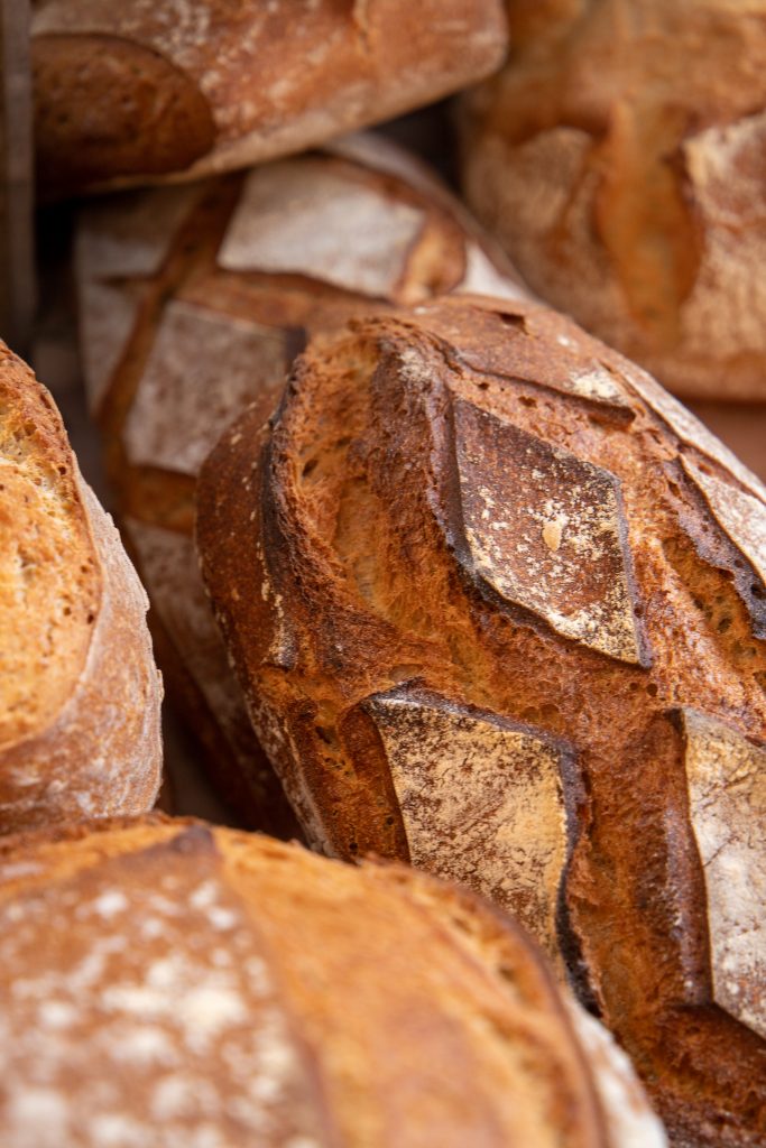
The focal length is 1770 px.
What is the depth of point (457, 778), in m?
0.451
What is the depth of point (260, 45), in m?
0.556
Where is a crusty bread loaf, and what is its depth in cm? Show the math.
Location: (232, 348)
Opposite edges: (214, 772), (301, 158)
Apparent span = √((301 - 214)² + (772 - 158)²) = 620 px
Physical span ≈ 20.0 cm
Depth = focal length · physical span / apparent span = 1770 · 20.0 / 620 = 57.1 cm
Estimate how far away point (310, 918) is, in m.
0.391
